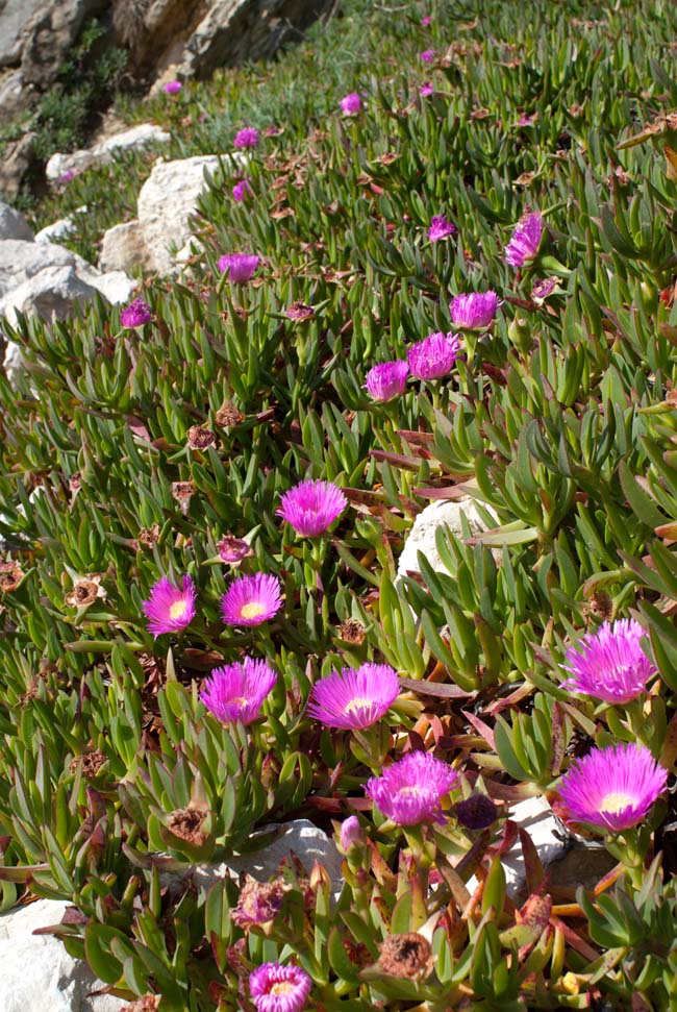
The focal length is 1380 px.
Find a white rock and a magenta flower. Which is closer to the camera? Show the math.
White rock: at (106, 149), depth: about 335.0 cm
Magenta flower: at (612, 787), depth: about 108.8 cm
Compare the depths: 108.8 < 335.0
Answer: magenta flower
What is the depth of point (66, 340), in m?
1.549
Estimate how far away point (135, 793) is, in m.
1.186
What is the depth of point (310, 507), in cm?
128.6
